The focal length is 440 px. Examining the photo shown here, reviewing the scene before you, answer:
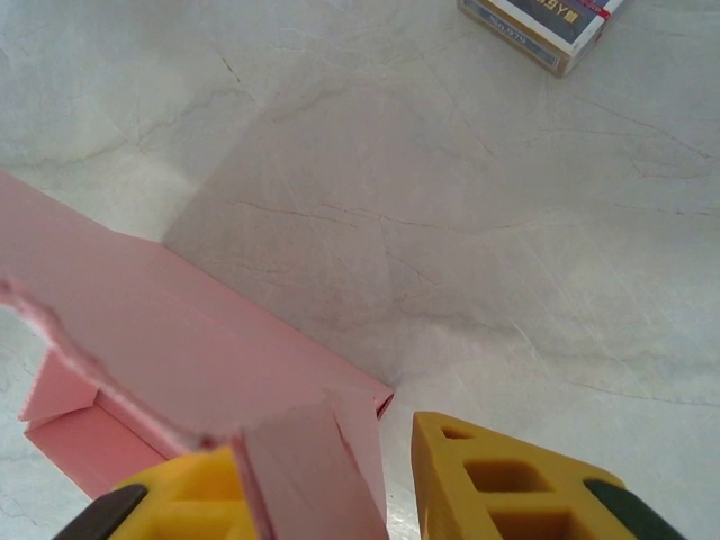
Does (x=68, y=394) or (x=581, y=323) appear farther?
(x=68, y=394)

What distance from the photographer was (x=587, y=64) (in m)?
0.183

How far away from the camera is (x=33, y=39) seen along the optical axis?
27.3 centimetres

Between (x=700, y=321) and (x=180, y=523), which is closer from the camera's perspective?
(x=180, y=523)

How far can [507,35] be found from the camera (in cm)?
18.6

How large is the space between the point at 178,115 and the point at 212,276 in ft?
0.298

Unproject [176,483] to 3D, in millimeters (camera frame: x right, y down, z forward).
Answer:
(-26, 31, 64)

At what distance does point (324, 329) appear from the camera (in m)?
0.215

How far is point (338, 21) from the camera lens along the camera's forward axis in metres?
0.215

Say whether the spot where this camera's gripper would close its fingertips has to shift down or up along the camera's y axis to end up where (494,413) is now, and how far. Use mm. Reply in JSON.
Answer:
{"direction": "down", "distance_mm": 27}

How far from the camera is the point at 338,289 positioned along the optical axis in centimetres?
21.4

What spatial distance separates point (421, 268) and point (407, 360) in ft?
0.141

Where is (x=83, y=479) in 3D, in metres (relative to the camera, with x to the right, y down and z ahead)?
(-0.136, 0.104, 0.219)

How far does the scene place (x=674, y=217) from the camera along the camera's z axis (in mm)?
173

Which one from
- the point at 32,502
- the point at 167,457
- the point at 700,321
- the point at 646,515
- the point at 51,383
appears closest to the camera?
the point at 646,515

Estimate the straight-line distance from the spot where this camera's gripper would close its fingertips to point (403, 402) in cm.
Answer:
11.6

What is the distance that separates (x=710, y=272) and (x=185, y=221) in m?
0.242

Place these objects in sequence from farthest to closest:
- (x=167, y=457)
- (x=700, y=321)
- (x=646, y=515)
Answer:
1. (x=167, y=457)
2. (x=700, y=321)
3. (x=646, y=515)

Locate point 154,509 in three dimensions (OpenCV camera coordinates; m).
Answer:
(-0.027, 0.032, 0.058)

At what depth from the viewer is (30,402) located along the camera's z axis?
0.212 meters

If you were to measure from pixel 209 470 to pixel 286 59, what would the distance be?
207 millimetres

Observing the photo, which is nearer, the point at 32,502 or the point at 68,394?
the point at 68,394

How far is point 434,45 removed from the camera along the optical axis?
0.201 m

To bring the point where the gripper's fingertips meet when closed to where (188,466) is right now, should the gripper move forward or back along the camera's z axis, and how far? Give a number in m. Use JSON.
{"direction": "back", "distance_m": 0.024}

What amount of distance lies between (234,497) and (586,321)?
0.161 m

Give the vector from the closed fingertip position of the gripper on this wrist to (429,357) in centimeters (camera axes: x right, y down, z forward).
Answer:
(3.2, 0.4, 10.8)

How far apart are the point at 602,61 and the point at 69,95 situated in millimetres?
288
